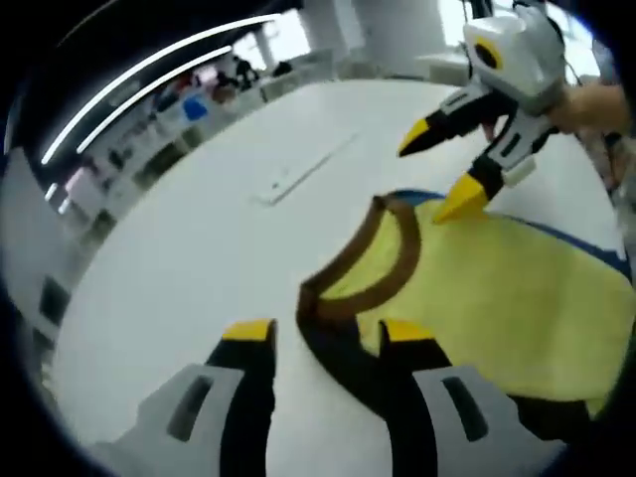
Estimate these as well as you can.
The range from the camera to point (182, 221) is 31.2 centimeters.
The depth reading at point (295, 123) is 46.7 centimeters.
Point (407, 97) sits 45.3 centimeters from the camera.
